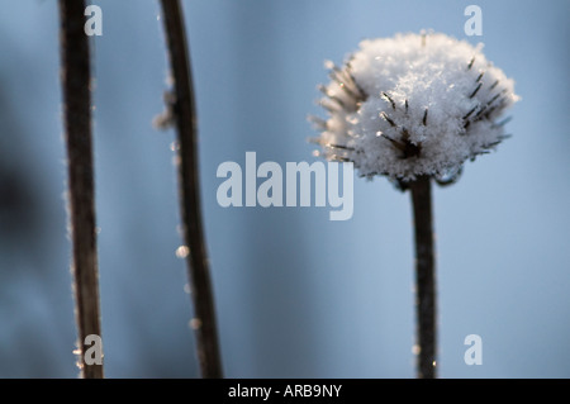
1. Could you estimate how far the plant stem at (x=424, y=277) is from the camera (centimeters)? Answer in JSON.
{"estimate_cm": 15.7}
